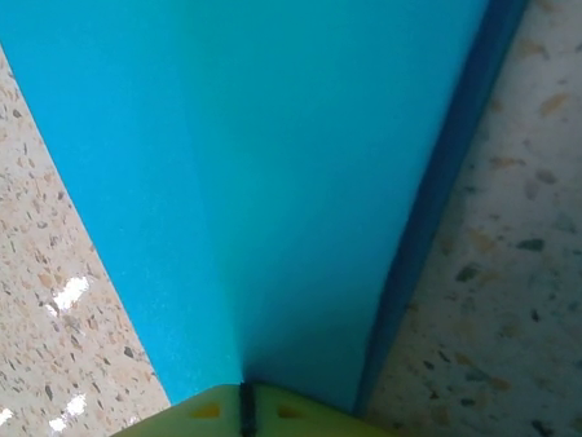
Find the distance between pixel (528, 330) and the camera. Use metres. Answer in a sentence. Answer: From the lens, pixel (528, 330) is about 0.063 m away.
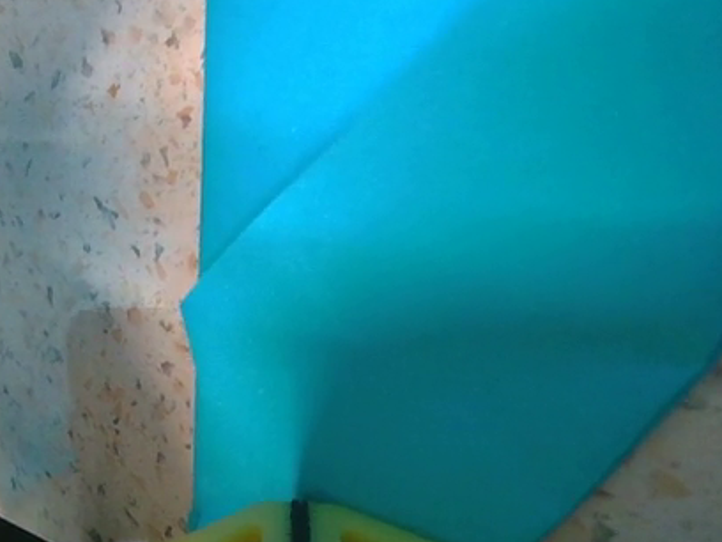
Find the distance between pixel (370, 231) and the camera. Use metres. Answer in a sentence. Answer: From the lens, pixel (370, 231) is about 0.075 m away.
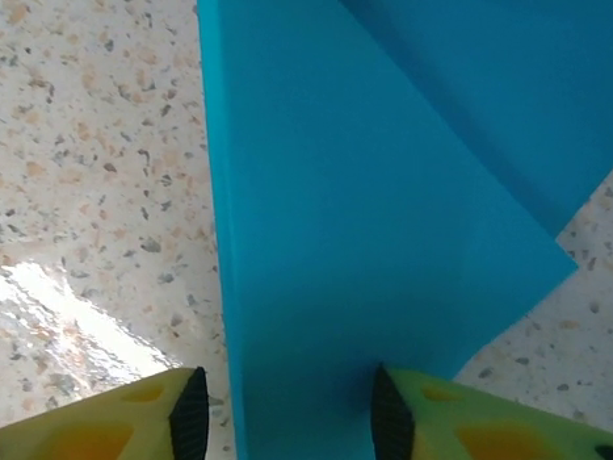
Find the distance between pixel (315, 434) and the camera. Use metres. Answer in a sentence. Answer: From the lens, pixel (315, 434) is about 0.112 m away.
